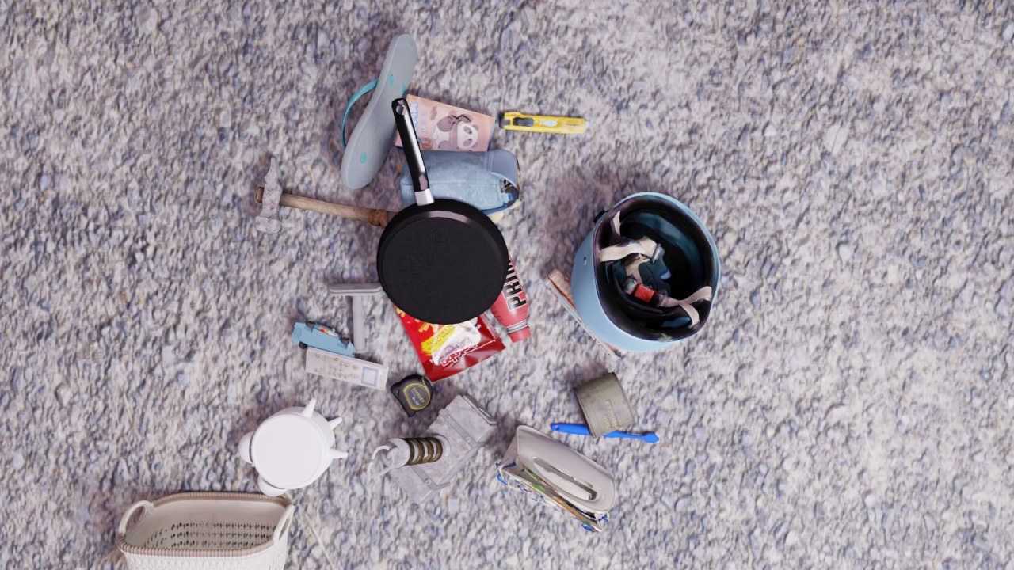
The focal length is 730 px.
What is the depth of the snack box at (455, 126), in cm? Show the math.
Edges: (406, 99), (495, 123)
Real size across the view ≈ 15.1 cm
Size in pixels = √((495 − 406)² + (123 − 99)²) = 92 px
Depth = focal length × real size ÷ size in pixels = 730 × 15.1 ÷ 92 = 119.8 cm
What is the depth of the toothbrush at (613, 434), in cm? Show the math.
Edges: (550, 426), (659, 439)
Real size across the view ≈ 18.5 cm
Size in pixels = √((659 − 550)² + (439 − 426)²) = 110 px
Depth = focal length × real size ÷ size in pixels = 730 × 18.5 ÷ 110 = 122.8 cm
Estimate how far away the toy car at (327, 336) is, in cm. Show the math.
Edges: (291, 334), (354, 345)
Real size across the view ≈ 10.4 cm
Size in pixels = √((354 − 291)² + (345 − 334)²) = 64 px
Depth = focal length × real size ÷ size in pixels = 730 × 10.4 ÷ 64 = 118.6 cm
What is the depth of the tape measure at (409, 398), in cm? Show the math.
Edges: (398, 402), (430, 381)
Real size across the view ≈ 6.3 cm
Size in pixels = √((430 − 398)² + (402 − 381)²) = 38 px
Depth = focal length × real size ÷ size in pixels = 730 × 6.3 ÷ 38 = 121.0 cm
